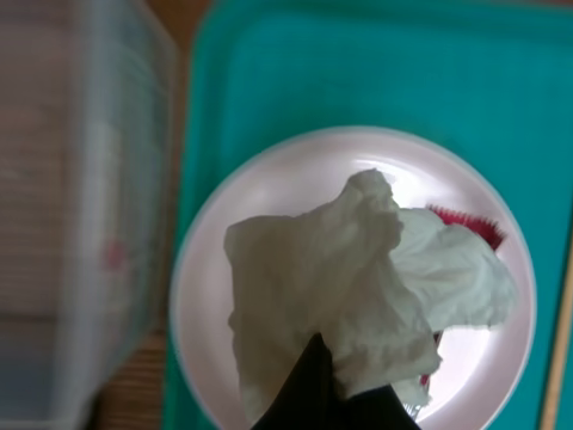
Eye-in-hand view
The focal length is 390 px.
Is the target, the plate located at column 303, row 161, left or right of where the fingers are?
left
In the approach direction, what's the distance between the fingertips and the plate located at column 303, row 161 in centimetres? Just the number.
11.1
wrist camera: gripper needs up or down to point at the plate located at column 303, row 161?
up
